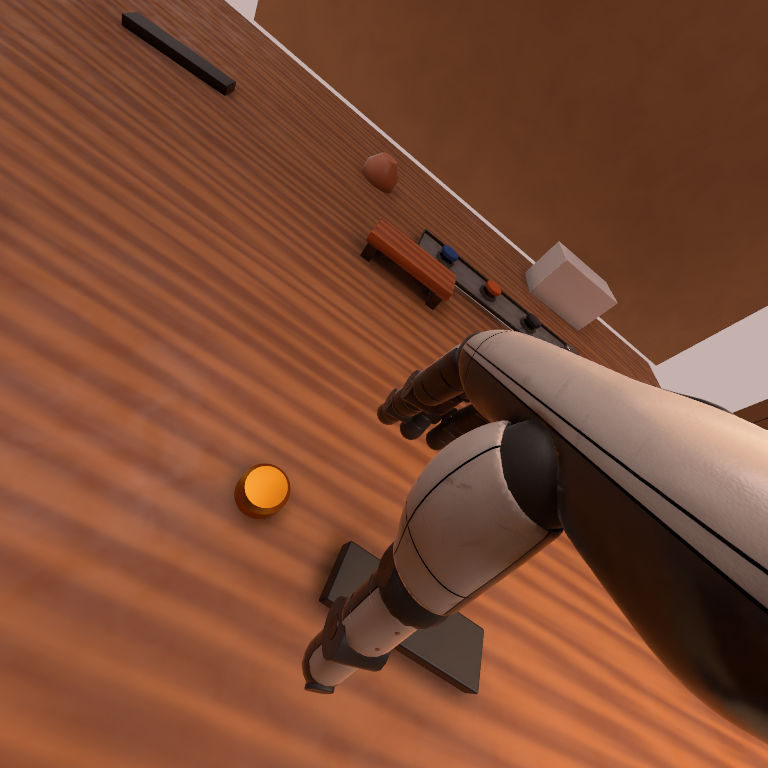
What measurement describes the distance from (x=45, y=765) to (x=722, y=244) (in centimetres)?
558.5

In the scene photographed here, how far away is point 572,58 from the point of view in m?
3.14

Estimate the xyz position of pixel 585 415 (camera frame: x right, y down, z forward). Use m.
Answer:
(0.051, 0.008, 0.087)

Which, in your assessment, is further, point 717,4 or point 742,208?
point 742,208

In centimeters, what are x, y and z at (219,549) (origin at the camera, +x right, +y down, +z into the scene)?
(-12.6, 12.7, 26.3)

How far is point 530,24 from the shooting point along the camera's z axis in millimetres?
3069

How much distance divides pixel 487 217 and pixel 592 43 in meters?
1.62

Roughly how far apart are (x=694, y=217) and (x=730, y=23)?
1.54 meters

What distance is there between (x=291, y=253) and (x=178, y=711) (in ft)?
1.63

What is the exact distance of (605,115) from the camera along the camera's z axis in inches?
131.32

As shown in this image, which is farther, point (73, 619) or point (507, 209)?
point (507, 209)

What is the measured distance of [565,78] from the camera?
323.7cm

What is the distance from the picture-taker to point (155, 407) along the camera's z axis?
0.29m

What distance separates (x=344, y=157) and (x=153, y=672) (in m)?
0.95

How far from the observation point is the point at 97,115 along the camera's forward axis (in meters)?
0.45

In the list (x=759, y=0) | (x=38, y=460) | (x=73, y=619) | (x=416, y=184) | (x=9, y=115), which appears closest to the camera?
(x=73, y=619)

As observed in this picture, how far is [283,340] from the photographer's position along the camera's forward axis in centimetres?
41.2

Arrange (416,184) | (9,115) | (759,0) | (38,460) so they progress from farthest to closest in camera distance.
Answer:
(759,0) → (416,184) → (9,115) → (38,460)

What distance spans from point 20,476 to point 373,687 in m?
0.29

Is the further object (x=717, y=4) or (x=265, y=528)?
(x=717, y=4)

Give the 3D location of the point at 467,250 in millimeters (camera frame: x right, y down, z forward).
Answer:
(230, -367, 945)

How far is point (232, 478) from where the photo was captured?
11.66 inches

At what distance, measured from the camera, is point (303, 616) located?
0.27 m
